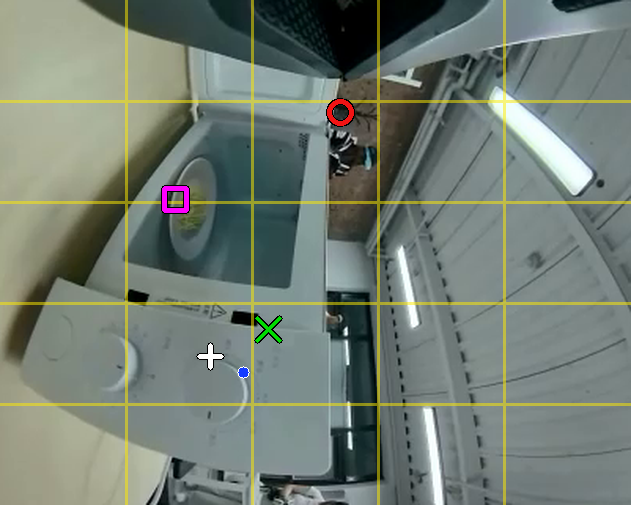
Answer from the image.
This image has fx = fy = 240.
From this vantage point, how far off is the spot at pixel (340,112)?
2574 mm
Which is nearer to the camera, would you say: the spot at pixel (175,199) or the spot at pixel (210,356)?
the spot at pixel (210,356)
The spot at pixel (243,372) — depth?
162 mm
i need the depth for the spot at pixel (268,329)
179 mm
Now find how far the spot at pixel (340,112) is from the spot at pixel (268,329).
2995 mm
